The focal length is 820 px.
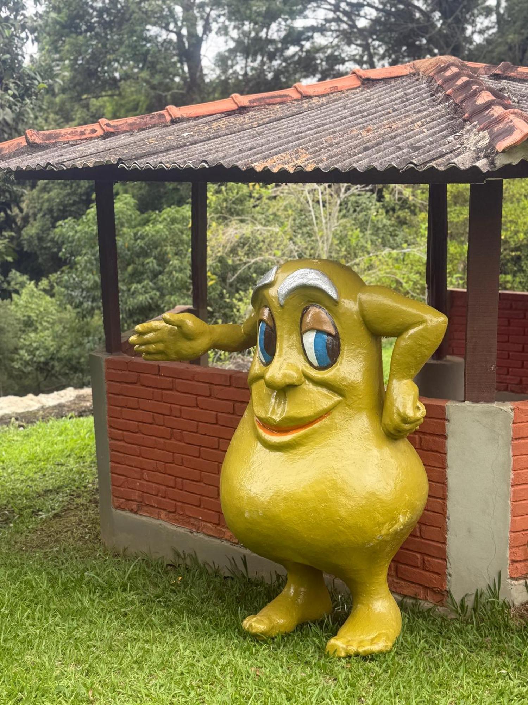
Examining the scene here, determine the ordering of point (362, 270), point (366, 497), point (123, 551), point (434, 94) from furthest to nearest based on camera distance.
point (362, 270), point (123, 551), point (434, 94), point (366, 497)

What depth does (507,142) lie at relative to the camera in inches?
124

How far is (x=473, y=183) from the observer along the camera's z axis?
373 cm

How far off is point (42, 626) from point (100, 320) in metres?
11.9

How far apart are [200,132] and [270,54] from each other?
17.1 meters

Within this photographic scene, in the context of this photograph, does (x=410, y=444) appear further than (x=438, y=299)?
No

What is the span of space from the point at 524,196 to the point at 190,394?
9455 millimetres

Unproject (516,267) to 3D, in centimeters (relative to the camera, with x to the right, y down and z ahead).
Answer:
(434, -146, 1411)

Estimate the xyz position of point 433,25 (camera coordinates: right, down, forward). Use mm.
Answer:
(3953, -7622, 19203)

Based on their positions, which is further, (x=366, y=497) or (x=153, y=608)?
(x=153, y=608)

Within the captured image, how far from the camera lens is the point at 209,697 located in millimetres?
3539

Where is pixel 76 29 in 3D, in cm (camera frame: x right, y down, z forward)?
(-459, -789, 2009)

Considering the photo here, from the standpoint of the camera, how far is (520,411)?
12.9ft

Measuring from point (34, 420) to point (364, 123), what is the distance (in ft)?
22.7

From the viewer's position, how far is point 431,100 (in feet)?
14.1

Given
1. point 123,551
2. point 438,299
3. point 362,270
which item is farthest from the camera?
point 362,270

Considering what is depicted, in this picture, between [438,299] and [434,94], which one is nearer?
[434,94]

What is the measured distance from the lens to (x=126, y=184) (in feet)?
65.0

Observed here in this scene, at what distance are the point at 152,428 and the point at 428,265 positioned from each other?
8.97 feet

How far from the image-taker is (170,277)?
44.2ft

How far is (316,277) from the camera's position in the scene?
12.2 ft

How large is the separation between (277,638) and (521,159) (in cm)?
243

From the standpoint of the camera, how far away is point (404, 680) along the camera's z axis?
3602mm
